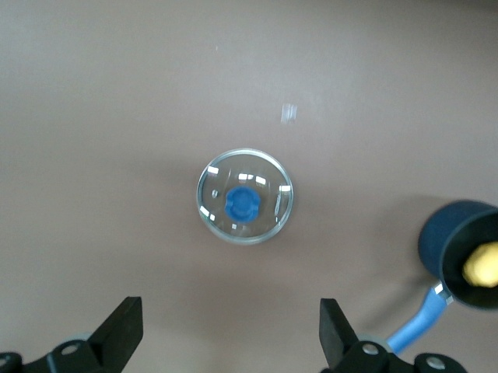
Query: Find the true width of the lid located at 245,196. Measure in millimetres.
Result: 172 mm
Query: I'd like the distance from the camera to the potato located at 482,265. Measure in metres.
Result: 0.496 m
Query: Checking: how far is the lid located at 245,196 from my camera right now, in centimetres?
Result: 48.6 cm
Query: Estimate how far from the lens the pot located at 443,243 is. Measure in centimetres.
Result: 46.3 cm
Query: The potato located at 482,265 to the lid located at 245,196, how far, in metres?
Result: 0.410 m
